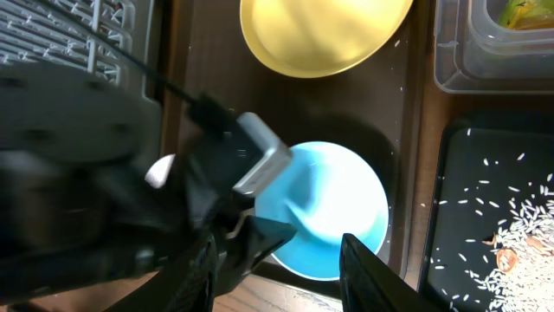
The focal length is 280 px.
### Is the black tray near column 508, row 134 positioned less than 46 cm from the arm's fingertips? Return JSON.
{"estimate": true}

